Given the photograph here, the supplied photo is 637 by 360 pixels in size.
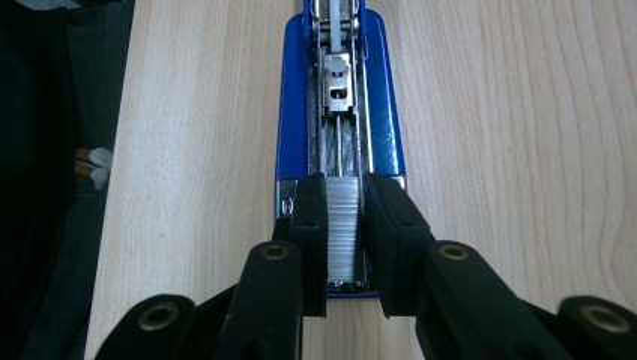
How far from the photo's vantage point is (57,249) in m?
0.223

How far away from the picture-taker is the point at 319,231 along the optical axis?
7.5cm

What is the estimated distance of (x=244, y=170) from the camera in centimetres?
15.5

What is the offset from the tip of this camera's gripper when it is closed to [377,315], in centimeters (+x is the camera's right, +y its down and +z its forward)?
(1.7, 5.1, 2.5)

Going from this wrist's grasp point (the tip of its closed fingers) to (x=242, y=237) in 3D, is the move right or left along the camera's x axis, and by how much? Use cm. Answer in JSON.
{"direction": "left", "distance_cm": 4.3}

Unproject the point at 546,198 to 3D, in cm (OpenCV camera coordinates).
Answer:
(10.1, 0.8, 14.3)

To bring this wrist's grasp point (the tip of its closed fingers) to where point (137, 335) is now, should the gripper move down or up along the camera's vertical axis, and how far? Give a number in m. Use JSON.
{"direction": "down", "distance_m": 0.018}

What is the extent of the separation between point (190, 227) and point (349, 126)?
0.282 ft

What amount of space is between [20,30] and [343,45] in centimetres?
25.6

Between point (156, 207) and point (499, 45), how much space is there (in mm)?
184

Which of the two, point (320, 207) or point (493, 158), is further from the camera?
point (493, 158)

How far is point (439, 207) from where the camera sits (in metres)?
0.146

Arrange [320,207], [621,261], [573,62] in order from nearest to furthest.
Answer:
1. [320,207]
2. [621,261]
3. [573,62]

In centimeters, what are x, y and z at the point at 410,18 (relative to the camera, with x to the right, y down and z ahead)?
(4.8, -8.3, 16.7)

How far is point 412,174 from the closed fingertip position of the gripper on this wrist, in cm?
5.1

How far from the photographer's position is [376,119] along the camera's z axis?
0.142 metres

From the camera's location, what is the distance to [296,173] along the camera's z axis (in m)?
0.140

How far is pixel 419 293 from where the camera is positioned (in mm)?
75

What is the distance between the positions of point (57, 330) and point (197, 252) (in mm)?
145

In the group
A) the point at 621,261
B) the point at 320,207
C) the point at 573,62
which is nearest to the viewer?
the point at 320,207

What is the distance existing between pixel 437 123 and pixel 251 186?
93mm

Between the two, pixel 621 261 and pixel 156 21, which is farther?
pixel 156 21

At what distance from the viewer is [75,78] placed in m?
0.256

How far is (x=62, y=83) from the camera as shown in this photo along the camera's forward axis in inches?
9.67

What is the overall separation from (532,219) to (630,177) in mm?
48

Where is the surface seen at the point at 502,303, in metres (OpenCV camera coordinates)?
(0.031, 0.021, 0.054)
